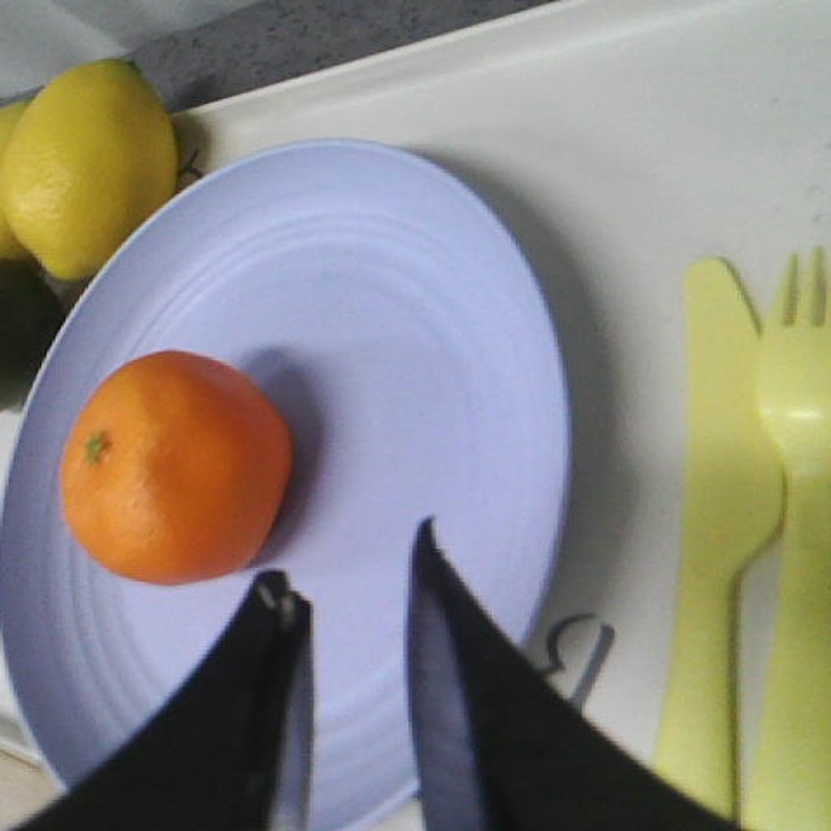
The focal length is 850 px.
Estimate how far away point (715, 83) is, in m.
0.230
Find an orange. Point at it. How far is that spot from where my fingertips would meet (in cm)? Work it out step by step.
Where the fingertips would meet: at (359, 629), depth ≈ 11.7 cm
Orange: at (175, 468), depth ≈ 23.4 cm
Forward = object depth - fingertip depth = 23.4 - 11.7 = 11.7 cm
Right of the fingertips ≈ -4.7 cm
Down from the fingertips ≈ -1.2 cm
Total distance = √(forward² + right² + down²) = √(11.7² + (-4.7)² + (-1.2)²) = 12.7 cm
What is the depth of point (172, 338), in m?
0.336
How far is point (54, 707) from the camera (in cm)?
28.2
